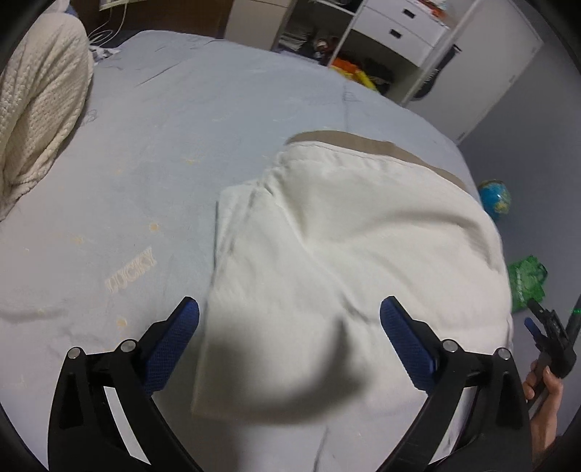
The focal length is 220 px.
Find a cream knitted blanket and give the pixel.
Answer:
(40, 105)

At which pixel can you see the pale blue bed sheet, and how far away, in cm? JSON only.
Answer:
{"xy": [153, 163], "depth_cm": 27.4}

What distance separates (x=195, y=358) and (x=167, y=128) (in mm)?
359

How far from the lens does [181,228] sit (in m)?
0.24

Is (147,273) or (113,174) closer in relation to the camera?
(147,273)

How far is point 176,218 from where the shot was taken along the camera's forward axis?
24.6 cm

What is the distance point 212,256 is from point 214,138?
211 millimetres

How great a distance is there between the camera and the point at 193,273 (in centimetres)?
22.3

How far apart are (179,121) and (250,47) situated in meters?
0.57

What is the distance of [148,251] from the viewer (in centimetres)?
21.5

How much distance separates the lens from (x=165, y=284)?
20.7 centimetres

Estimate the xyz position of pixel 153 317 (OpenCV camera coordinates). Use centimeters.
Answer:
(-14.1, 8.2, 18.8)

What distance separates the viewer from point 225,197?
0.27 m

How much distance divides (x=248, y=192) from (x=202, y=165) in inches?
3.78

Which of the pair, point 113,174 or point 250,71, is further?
point 250,71

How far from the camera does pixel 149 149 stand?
285 mm

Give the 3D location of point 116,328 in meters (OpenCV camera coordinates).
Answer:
(-0.179, 0.093, 0.163)

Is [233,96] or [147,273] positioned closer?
[147,273]

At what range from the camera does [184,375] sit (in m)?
0.17
